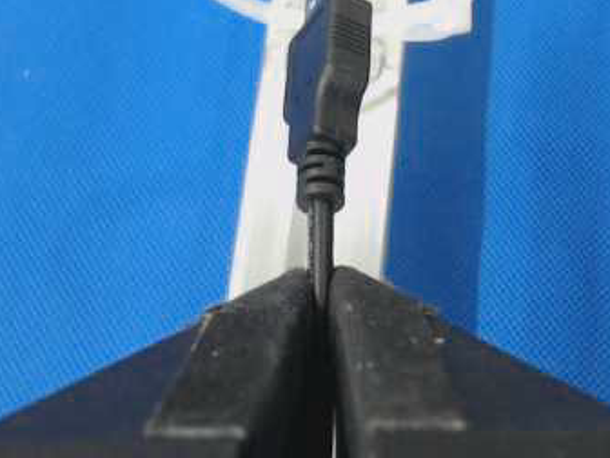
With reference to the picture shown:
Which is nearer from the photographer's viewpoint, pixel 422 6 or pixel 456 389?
pixel 456 389

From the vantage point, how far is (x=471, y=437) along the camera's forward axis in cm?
9.3

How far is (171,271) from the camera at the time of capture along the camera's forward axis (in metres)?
0.254

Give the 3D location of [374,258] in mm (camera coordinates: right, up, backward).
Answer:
(13, -6, -226)

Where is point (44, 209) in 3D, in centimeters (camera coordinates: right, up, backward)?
(-5.7, 0.4, -25.9)

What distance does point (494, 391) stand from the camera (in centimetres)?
10.4

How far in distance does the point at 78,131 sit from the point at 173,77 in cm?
2.5

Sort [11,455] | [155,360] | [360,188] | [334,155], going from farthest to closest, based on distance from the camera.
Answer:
[360,188] → [334,155] → [155,360] → [11,455]

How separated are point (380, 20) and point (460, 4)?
0.68 inches

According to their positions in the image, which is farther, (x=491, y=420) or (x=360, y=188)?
(x=360, y=188)

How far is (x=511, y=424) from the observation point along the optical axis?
0.096 meters

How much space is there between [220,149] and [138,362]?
0.154 m

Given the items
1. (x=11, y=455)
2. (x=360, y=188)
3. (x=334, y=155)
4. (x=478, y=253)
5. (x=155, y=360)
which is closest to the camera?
(x=11, y=455)

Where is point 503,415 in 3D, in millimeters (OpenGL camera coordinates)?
(17, -16, -98)

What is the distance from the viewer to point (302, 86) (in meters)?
0.159

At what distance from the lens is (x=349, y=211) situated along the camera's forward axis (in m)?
0.232

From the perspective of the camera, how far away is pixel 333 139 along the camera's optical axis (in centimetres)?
15.1

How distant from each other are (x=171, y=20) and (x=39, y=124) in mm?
41

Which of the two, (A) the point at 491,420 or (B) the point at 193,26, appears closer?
(A) the point at 491,420

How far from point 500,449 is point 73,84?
199 mm

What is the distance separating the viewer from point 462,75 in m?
0.278

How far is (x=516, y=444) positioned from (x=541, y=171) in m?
0.182

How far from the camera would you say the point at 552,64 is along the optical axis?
280 millimetres
